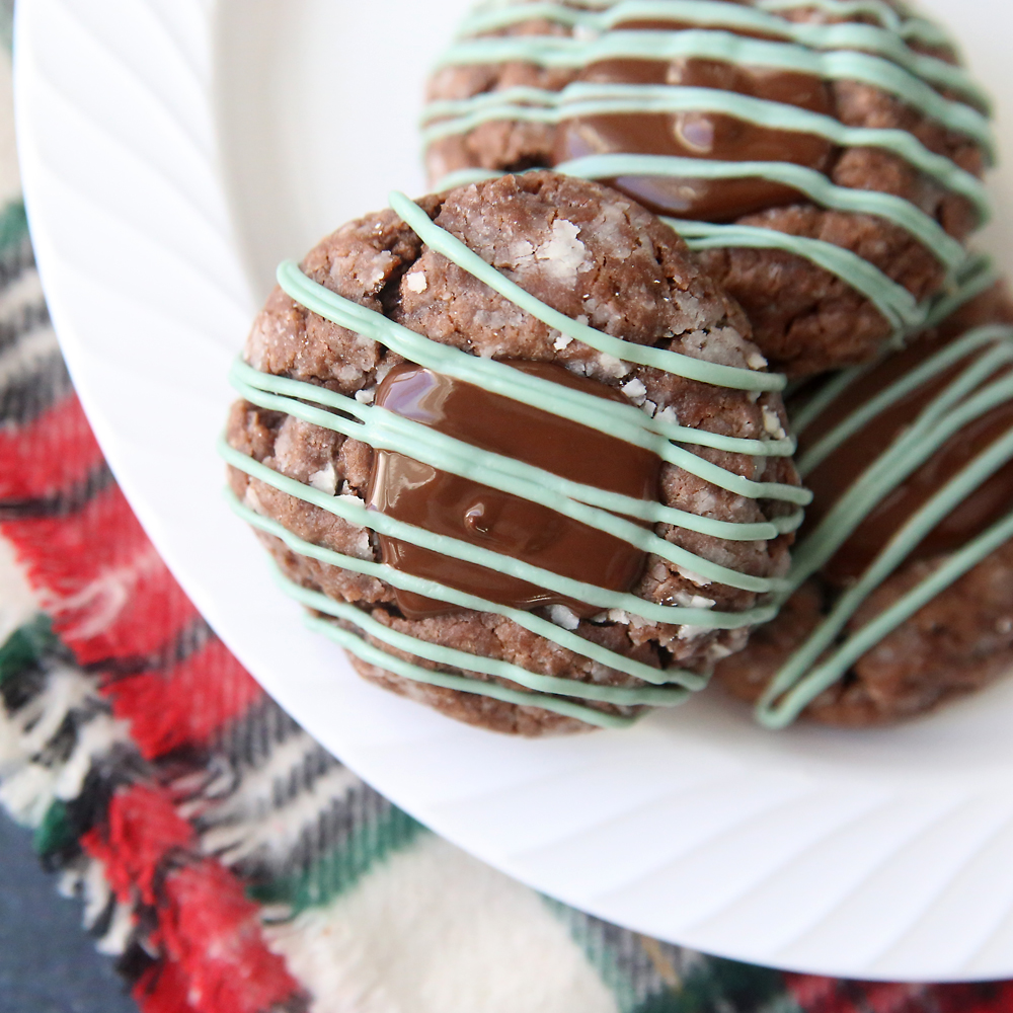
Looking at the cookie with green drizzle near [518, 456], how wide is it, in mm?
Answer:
65
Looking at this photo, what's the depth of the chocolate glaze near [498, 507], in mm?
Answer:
146
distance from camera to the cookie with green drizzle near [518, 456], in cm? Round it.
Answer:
15
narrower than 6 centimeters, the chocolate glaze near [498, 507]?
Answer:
Yes.
